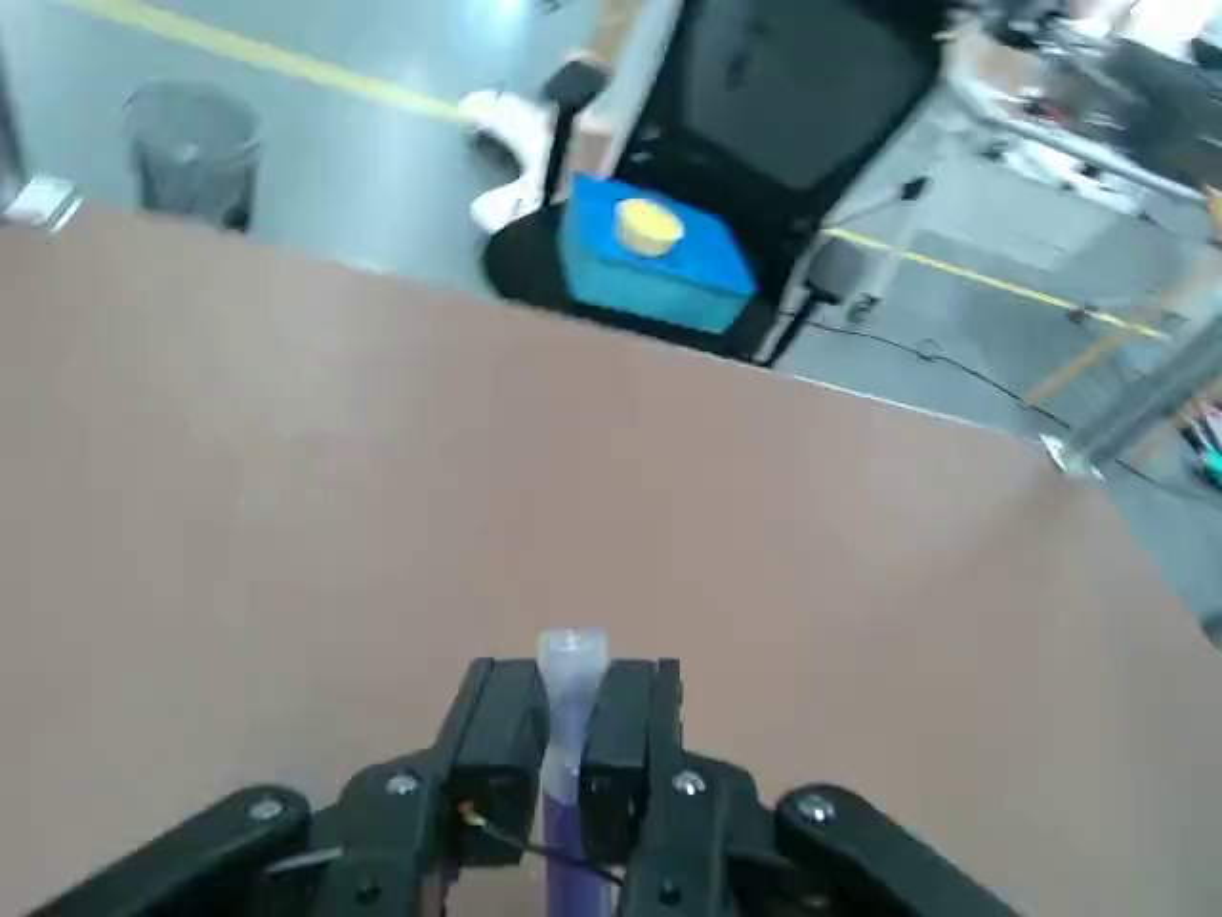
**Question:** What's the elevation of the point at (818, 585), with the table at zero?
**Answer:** roughly 0.0 centimeters

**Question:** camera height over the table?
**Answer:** roughly 45.3 centimeters

